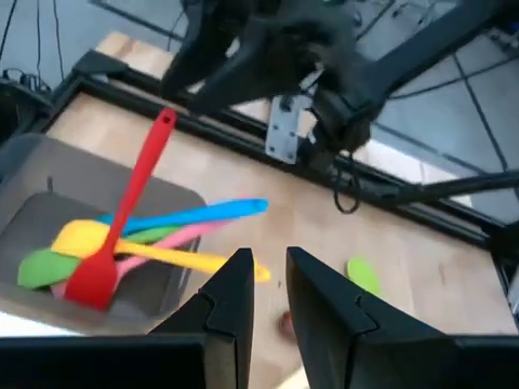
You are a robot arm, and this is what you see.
For it to be horizontally centred in the picture, the green spoon at 48,266 would have to travel to the right.
Looking at the gripper, you'd find the red spatula at 93,279 off to the left in this shot.
